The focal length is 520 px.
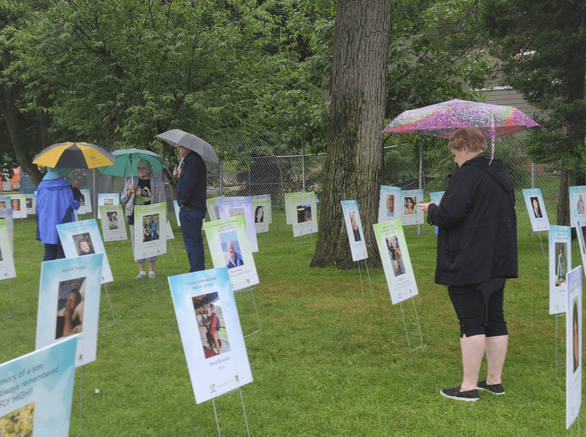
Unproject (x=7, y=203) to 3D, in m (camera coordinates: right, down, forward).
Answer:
(-6.98, -0.38, 12.74)

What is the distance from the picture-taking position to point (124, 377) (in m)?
4.30

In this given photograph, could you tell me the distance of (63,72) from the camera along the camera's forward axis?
14.5 metres

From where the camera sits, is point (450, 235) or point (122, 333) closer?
point (450, 235)

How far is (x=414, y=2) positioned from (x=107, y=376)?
46.8 feet

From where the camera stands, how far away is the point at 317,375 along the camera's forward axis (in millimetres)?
4348

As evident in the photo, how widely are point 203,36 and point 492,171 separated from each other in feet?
39.9

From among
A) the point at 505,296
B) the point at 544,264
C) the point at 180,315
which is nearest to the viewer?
the point at 180,315

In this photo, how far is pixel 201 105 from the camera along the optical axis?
43.1ft

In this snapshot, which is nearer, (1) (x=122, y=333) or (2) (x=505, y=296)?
(1) (x=122, y=333)

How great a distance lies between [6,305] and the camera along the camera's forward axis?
6.89 m

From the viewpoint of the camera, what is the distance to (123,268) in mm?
9586

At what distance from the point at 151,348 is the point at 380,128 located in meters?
5.44

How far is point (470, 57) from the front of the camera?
1549 centimetres

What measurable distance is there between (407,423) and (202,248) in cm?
441

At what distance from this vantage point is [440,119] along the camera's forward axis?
6.89 m

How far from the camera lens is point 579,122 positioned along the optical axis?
10828 millimetres

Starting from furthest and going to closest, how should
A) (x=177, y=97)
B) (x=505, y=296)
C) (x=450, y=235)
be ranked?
(x=177, y=97), (x=505, y=296), (x=450, y=235)

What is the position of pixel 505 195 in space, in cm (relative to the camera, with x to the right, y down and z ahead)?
(147, -16, 361)

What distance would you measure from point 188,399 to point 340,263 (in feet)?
17.3

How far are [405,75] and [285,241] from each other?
19.0 ft

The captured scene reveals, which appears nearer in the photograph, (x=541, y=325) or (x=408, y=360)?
(x=408, y=360)

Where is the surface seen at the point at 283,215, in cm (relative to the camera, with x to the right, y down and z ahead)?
(-32, -11, 1819)
